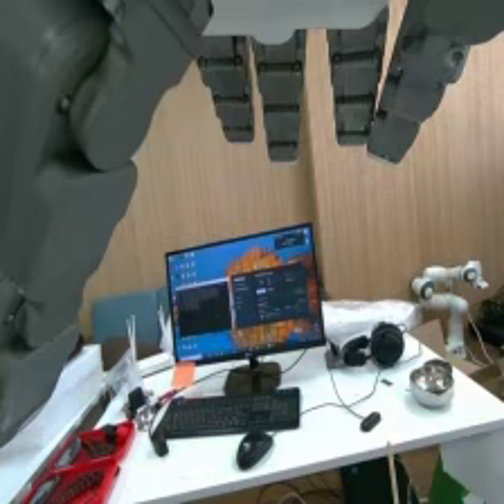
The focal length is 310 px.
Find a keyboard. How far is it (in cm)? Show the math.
Location: (277, 410)
Edges: (162, 421), (297, 408)
Apparent size = sqrt((297 - 162)^2 + (421 - 408)^2) = 136 px
Real size ≈ 42.7 cm
Distance from the camera = focal length * real size / apparent size = 310 * 42.7 / 136 = 97.3 cm
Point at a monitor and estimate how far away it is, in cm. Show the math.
Location: (250, 298)
Edges: (171, 311), (319, 294)
Apparent size = sqrt((319 - 171)^2 + (311 - 294)^2) = 149 px
Real size ≈ 53.8 cm
Distance from the camera = focal length * real size / apparent size = 310 * 53.8 / 149 = 111.9 cm
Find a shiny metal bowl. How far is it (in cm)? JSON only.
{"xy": [430, 383], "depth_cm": 83.5}
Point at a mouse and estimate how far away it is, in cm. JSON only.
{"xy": [253, 446], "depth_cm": 77.0}
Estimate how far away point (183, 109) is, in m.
2.71
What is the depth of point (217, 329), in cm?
111.6
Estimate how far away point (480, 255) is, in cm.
275.7
